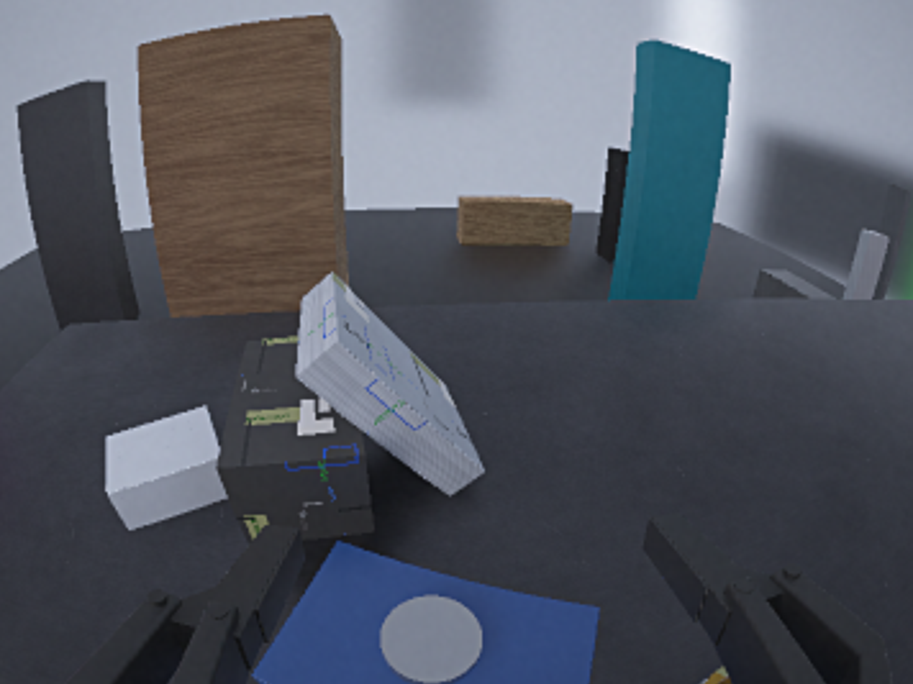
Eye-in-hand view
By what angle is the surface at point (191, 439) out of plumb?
90 deg
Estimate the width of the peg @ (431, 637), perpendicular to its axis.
43 millimetres
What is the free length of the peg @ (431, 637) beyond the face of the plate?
8 millimetres
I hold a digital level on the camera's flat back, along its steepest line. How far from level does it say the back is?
61 deg
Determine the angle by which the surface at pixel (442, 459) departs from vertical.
0 deg
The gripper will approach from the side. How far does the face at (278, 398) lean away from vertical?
90 deg
